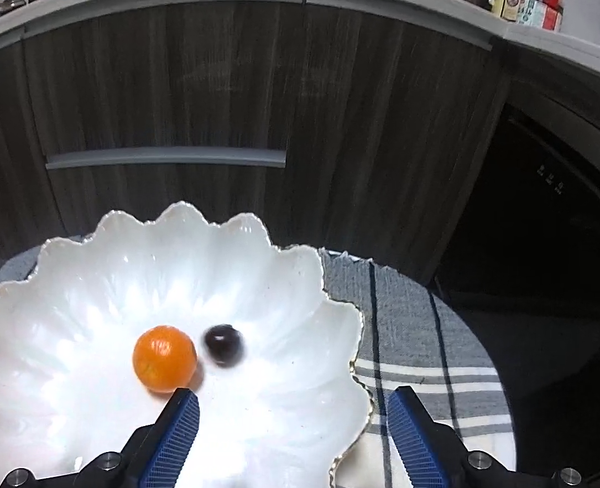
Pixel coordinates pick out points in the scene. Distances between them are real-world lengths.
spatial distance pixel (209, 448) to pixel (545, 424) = 47.0 cm
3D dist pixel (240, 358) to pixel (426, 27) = 61.7 cm
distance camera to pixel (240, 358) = 24.3 cm
